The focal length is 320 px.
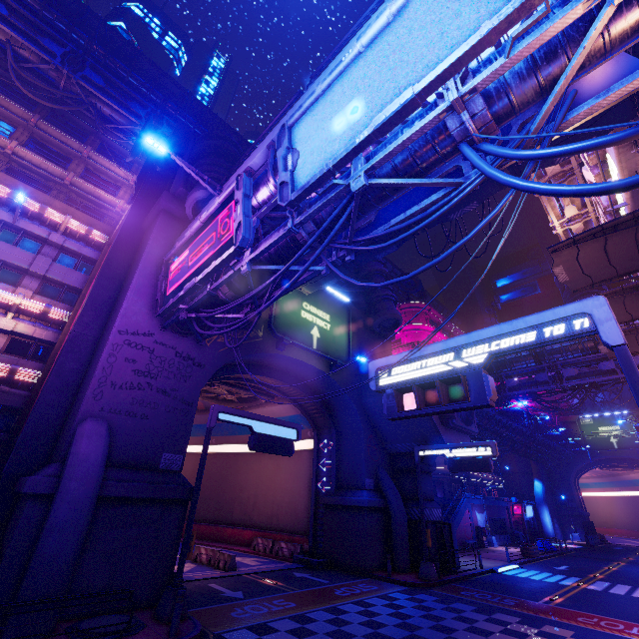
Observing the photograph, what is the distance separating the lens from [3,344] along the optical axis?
21.5m

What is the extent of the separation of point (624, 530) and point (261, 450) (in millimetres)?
94559

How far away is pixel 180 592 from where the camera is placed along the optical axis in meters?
9.91

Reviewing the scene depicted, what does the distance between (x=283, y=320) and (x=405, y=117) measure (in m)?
15.7

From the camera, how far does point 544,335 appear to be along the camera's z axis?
20.5 ft

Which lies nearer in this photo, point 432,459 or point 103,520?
point 103,520

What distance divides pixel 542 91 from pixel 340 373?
20335 mm

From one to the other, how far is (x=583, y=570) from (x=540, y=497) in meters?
29.7

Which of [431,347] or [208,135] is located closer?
[431,347]

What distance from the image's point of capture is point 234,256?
34.4ft

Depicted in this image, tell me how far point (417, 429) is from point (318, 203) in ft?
64.0

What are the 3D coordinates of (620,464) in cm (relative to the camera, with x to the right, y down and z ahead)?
(5020, 2423, 5328)

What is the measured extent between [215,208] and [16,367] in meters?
19.4

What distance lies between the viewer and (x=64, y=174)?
33.7 m

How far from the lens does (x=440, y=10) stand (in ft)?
20.6

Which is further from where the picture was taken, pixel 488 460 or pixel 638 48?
pixel 488 460

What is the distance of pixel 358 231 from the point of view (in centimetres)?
1138

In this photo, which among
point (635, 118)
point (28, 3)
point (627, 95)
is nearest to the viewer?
point (627, 95)

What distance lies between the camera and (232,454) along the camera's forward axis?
108ft

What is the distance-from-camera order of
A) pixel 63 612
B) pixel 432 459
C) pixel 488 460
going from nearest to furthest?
pixel 63 612, pixel 488 460, pixel 432 459

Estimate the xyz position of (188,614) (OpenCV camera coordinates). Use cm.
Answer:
(-463, 1040, 1126)

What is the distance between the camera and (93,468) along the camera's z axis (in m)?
11.3

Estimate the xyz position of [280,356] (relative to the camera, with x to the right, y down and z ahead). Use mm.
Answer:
(-2613, 2481, 21172)
